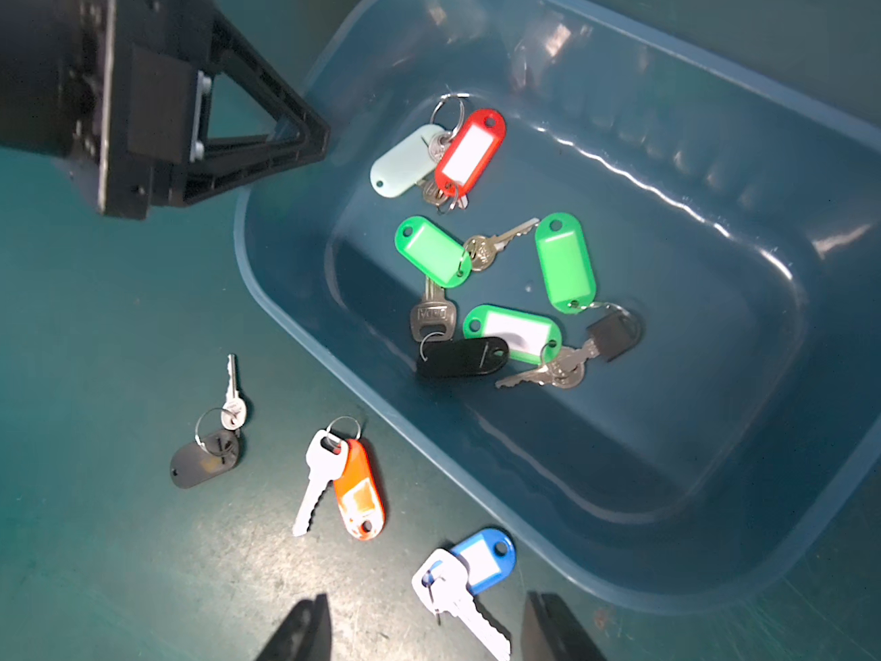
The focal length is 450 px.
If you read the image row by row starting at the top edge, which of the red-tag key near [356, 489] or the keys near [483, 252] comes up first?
the keys
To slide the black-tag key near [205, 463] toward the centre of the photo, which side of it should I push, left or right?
left
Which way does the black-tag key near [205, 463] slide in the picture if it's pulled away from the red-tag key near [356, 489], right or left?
left
